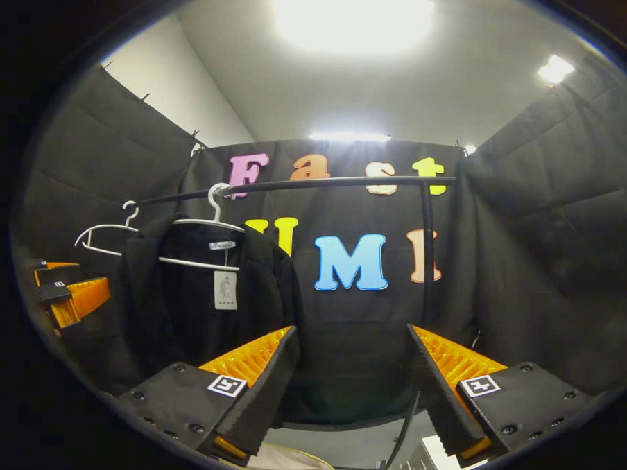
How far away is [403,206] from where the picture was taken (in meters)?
1.05

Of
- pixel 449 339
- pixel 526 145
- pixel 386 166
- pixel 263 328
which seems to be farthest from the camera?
pixel 386 166

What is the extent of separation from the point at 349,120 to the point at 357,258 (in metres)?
2.32

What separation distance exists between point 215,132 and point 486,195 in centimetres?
268.7

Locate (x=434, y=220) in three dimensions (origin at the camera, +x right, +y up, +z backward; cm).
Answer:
(60.5, 8.7, -99.9)

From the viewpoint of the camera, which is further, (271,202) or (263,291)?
(271,202)

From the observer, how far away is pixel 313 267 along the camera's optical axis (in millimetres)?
1045

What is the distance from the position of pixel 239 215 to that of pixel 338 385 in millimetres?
1114

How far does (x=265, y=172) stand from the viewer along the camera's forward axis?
1243 millimetres

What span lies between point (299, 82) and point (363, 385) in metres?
3.00

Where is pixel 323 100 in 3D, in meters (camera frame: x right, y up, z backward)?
(0.039, 1.801, -2.190)

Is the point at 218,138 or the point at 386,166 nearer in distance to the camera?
the point at 386,166

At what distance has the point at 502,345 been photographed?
1.846ft

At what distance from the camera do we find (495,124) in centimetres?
182.9

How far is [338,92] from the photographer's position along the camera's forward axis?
80.65 inches

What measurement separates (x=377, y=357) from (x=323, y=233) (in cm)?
73.5

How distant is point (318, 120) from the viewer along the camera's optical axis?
2.54 meters

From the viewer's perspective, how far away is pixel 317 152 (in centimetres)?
123.9

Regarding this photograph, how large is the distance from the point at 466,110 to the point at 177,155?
9.934 ft

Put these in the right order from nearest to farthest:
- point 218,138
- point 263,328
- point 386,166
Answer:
1. point 263,328
2. point 386,166
3. point 218,138

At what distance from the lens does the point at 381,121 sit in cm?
241.7

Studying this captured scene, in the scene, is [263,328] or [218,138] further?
[218,138]

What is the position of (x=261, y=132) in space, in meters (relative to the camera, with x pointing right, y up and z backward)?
(-0.817, 1.662, -2.856)
